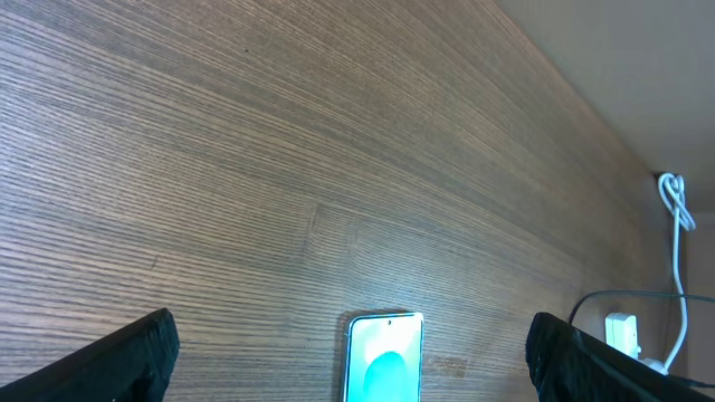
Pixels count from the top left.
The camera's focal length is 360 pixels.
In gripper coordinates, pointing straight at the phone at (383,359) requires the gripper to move down.
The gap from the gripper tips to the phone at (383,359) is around 18.4 centimetres.
